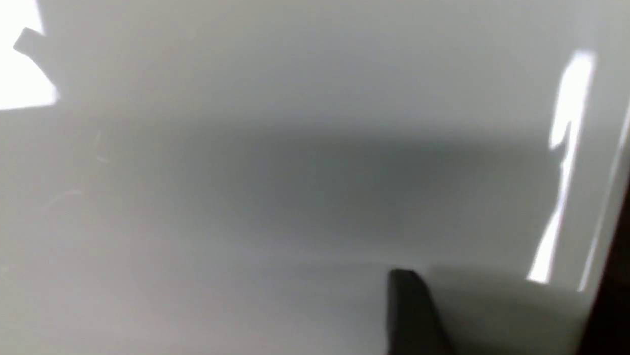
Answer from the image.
[request] What's the depth of the plate at (x=245, y=173) in this frame, in cm?
[reply] Roughly 12.6 cm
[request] What's the depth of the surface at (x=603, y=98) in this frame, in cm?
[reply] Roughly 10.4 cm
[request] Q: distance between the plate at (x=245, y=173) and the surface at (x=118, y=107), in cm?
[reply] Roughly 4.0 cm
[request] Depth estimate for the surface at (x=173, y=255), please. I need it in cm.
[reply] Roughly 13.7 cm
[request] Out of the surface at (x=215, y=237) and the surface at (x=376, y=49), which one is the farther away?
[reply] The surface at (x=215, y=237)
[request] Give me the direct distance from the surface at (x=443, y=154) to the surface at (x=106, y=41). I need it in cm.
[reply] Roughly 9.4 cm
[request] At what distance from the camera does the surface at (x=443, y=154) appear, in cm?
[reply] Roughly 11.4 cm
